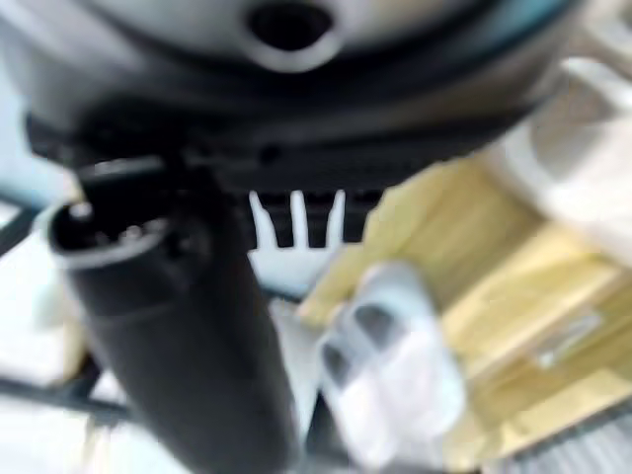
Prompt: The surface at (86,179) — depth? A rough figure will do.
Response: ~51 millimeters

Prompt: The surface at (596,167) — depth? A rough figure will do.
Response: ~221 millimeters

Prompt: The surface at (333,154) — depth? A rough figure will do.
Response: ~59 millimeters

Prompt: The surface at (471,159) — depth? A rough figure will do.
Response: ~388 millimeters

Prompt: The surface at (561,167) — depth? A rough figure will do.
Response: ~244 millimeters

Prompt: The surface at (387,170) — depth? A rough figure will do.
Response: ~65 millimeters

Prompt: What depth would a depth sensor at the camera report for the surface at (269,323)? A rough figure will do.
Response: ~78 millimeters

